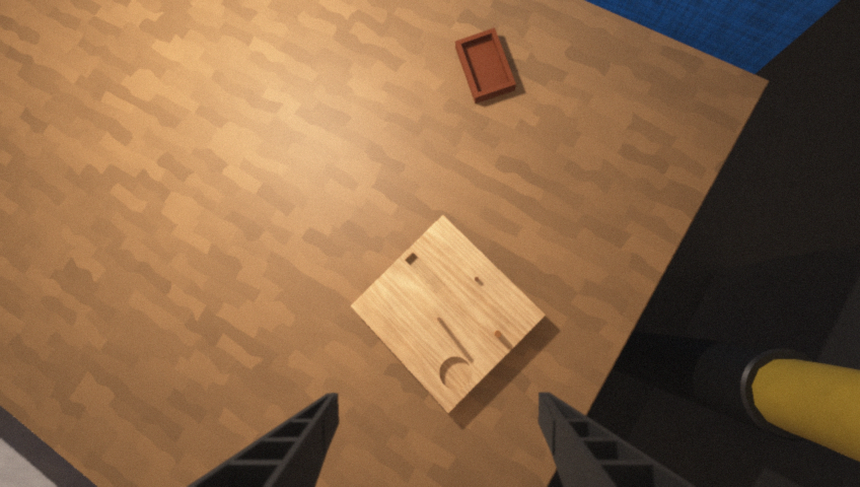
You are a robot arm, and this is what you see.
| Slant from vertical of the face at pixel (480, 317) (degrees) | 90 |
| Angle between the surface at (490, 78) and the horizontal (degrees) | 0 |
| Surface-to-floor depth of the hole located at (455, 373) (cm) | 0.8 |
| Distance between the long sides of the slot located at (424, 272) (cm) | 1.3 |
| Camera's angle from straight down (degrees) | 11 |
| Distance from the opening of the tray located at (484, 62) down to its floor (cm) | 0.9 |
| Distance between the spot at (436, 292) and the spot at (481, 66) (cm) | 28.9 |
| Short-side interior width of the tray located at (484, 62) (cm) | 4.0 |
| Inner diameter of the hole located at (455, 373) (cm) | 3.6 |
